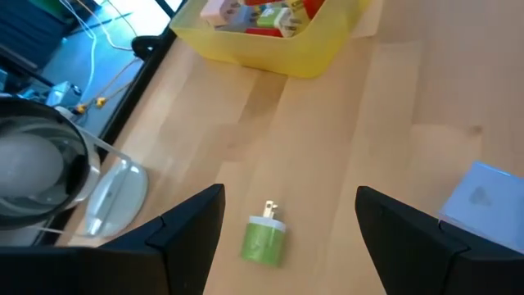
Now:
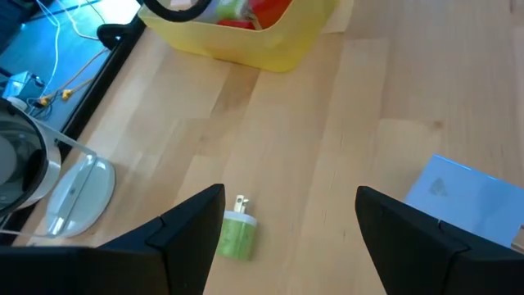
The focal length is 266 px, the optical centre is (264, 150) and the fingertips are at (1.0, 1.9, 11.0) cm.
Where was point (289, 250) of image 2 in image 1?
[319, 257]
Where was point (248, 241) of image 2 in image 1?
[277, 246]
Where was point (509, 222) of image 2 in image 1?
out of view
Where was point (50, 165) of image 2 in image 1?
[91, 170]
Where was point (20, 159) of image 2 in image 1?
[65, 163]
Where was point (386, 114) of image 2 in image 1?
[419, 119]
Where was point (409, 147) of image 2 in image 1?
[446, 154]
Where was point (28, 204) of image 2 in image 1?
[71, 206]
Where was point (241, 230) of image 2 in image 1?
[271, 236]
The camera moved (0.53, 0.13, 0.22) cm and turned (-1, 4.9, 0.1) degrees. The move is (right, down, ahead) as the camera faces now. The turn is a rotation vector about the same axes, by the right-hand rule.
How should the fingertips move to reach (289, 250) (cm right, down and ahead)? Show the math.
Match in image 1: (319, 257)
Lens distortion: small
With the camera's turn undone = (319, 257) rotated by (1, -4.9, -0.1) degrees = (296, 250)
Parallax in x = 296 - 289 = 7 px, too small to triangulate
Depth by eye ≈ 21.5 cm
Right of the camera = (x - centre x) * depth / focal length = (289 - 264) * 21.5 / 266 = 2.0 cm
Down from the camera = (y - centre y) * depth / focal length = (250 - 150) * 21.5 / 266 = 8.1 cm
Offset = (right, down, depth) - fingertips = (2.0, 8.1, 21.5) - (1.0, 1.9, 11.0) = (1.0, 6.2, 10.5) cm
Is that point where the fingertips would close? no
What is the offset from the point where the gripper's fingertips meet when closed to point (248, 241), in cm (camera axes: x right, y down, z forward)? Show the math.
Match in image 1: (277, 246)
Lens distortion: small
With the camera's turn undone = (277, 246) rotated by (1, -4.9, -0.1) degrees = (254, 241)
Parallax in x = 254 - 248 = 6 px, too small to triangulate
Depth by eye ≈ 20.9 cm
Right of the camera = (x - centre x) * depth / focal length = (248 - 264) * 20.9 / 266 = -1.3 cm
Down from the camera = (y - centre y) * depth / focal length = (241 - 150) * 20.9 / 266 = 7.1 cm
Offset = (right, down, depth) - fingertips = (-1.3, 7.1, 20.9) - (1.0, 1.9, 11.0) = (-2.3, 5.2, 9.9) cm
Is that point where the fingertips would close? no
